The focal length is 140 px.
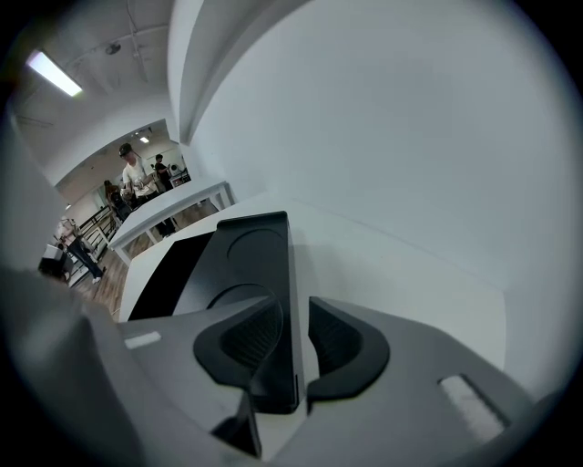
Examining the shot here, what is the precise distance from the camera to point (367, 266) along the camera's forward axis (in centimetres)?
21.2

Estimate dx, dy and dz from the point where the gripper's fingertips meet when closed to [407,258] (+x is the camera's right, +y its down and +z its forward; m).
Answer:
(0.217, -0.003, 0.101)

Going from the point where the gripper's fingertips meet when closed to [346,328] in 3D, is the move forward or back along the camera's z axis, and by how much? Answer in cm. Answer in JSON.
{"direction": "back", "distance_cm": 4.3}

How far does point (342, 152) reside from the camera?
0.26 meters

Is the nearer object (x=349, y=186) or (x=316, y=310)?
(x=316, y=310)

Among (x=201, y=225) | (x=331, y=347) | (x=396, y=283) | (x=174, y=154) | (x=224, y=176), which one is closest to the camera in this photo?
(x=331, y=347)

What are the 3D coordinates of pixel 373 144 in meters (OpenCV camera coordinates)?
(0.142, -0.152, 0.198)

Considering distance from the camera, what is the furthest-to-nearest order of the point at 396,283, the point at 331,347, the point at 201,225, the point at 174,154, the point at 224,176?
the point at 174,154 → the point at 224,176 → the point at 201,225 → the point at 396,283 → the point at 331,347

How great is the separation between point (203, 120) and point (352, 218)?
52.37 inches

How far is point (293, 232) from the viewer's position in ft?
1.04

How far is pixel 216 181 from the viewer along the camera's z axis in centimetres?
98.4

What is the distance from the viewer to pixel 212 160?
1.07 m

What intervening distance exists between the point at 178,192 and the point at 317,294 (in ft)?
4.05

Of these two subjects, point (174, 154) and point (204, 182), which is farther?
point (174, 154)

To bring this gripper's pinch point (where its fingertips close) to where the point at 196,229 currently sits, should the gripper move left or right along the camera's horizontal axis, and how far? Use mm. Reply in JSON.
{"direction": "left", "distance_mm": 307}

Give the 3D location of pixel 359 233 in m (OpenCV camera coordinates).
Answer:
(0.144, 0.006, 0.282)

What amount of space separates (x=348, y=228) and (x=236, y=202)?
97.0cm

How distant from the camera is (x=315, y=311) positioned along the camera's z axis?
91 millimetres

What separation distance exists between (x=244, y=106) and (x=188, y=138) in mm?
2213

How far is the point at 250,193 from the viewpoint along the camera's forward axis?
74.8 centimetres

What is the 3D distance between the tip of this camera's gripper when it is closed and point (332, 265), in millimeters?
140

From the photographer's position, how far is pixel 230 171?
82.8cm

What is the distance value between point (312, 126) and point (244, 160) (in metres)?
0.45

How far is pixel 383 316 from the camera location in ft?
0.21

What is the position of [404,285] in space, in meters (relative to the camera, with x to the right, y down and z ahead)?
(0.171, 0.083, 0.171)

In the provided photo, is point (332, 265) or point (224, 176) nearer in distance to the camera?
point (332, 265)

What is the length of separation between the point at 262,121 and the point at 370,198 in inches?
16.16
